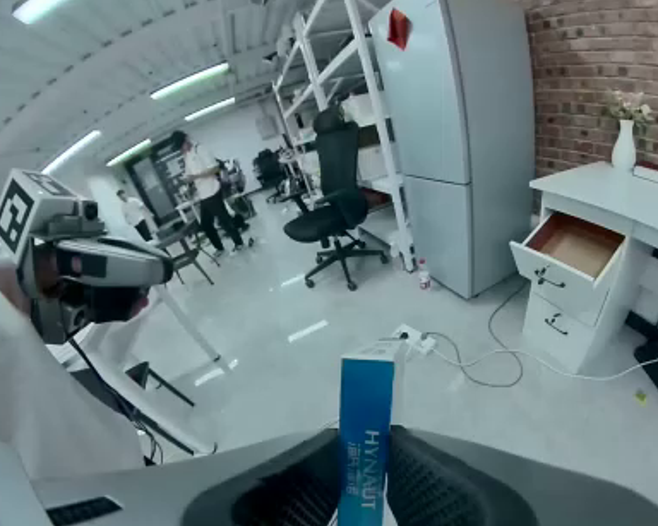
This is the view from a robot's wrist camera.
Q: Which of the small blue-and-white carton near (362, 451) and the spot at pixel (487, 331) is at the greater distance from the camera? Answer in a sentence.
A: Of the two, the small blue-and-white carton near (362, 451) and the spot at pixel (487, 331), the farther is the spot at pixel (487, 331).
Q: Which is at a greater distance from the camera, the spot at pixel (401, 322) or the spot at pixel (461, 225)? Answer in a sentence.
A: Between the spot at pixel (401, 322) and the spot at pixel (461, 225), the object deeper in the scene is the spot at pixel (401, 322).
Q: the spot at pixel (290, 389) or the spot at pixel (196, 134) nearer to camera
Answer in a sentence.
A: When the spot at pixel (290, 389) and the spot at pixel (196, 134) are compared by distance to the camera, the closer is the spot at pixel (290, 389).
Q: What is the depth value of the spot at pixel (523, 158)? Answer in a sentence.
A: Along the camera's viewing axis, the spot at pixel (523, 158) is 1.18m out.
Q: Work out how far the spot at pixel (196, 134) is from the small blue-and-white carton near (362, 451). Answer in a sentence.
A: The 3D distance between the spot at pixel (196, 134) and the small blue-and-white carton near (362, 451) comes to 7.46m.
